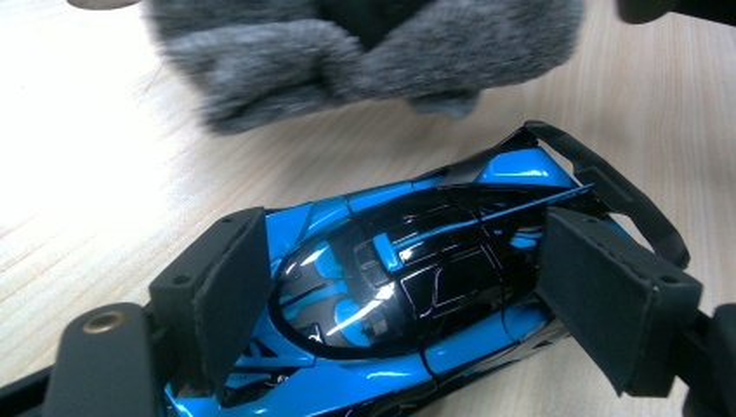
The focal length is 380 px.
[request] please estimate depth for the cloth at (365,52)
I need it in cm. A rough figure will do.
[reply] 13
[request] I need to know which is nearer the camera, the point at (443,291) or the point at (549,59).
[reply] point at (443,291)
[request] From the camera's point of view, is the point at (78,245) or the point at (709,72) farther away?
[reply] point at (709,72)
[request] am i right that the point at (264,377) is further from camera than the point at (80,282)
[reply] Nope.
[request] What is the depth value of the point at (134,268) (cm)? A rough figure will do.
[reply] 13
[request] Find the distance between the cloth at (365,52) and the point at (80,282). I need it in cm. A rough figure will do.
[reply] 12
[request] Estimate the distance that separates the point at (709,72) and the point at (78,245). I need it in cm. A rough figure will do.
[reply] 37
